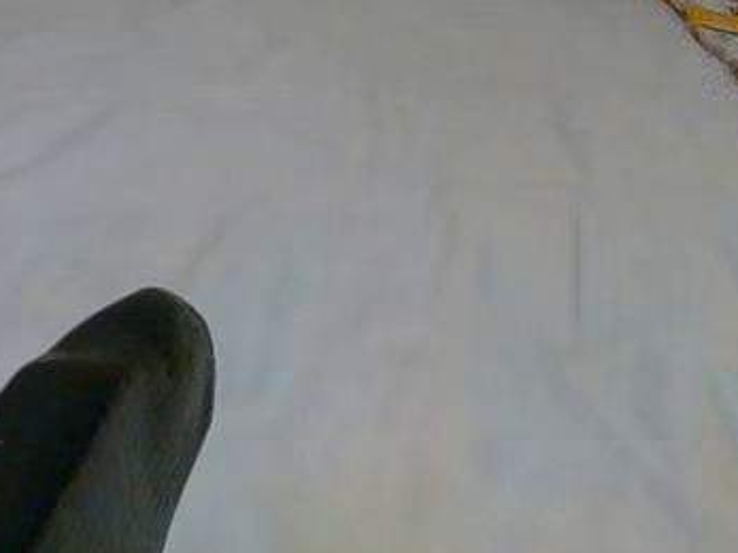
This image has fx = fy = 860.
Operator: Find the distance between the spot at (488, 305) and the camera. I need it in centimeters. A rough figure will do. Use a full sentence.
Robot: In this image, the depth of the spot at (488, 305) is roughly 32 centimeters.
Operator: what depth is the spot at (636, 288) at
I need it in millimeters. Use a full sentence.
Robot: The camera sees the spot at (636, 288) at a depth of 350 millimeters.
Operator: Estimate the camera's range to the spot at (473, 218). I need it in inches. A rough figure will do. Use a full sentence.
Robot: The spot at (473, 218) is at a depth of 15 inches.
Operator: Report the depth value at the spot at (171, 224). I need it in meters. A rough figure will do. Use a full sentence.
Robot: The depth of the spot at (171, 224) is 0.34 meters.
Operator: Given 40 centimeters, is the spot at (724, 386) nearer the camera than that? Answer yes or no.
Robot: yes
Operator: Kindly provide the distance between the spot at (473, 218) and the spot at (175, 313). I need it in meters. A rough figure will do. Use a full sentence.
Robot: The distance of the spot at (473, 218) from the spot at (175, 313) is about 0.30 meters.
